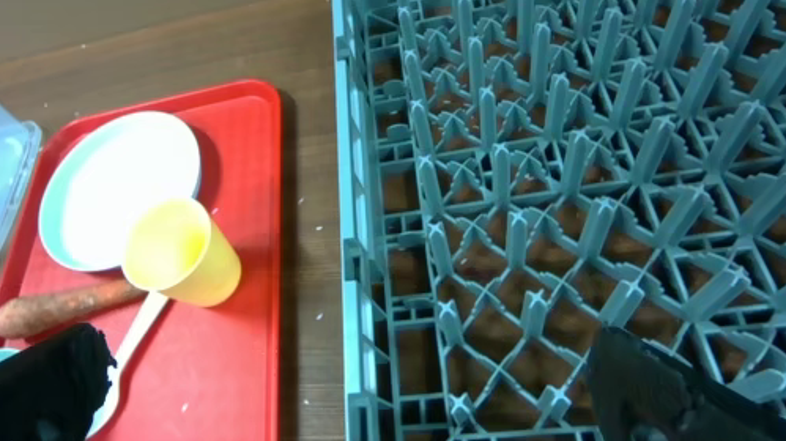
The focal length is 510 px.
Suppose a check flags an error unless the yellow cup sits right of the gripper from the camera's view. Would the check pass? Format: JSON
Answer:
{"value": "no"}
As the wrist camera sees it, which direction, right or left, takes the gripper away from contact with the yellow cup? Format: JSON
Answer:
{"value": "right"}
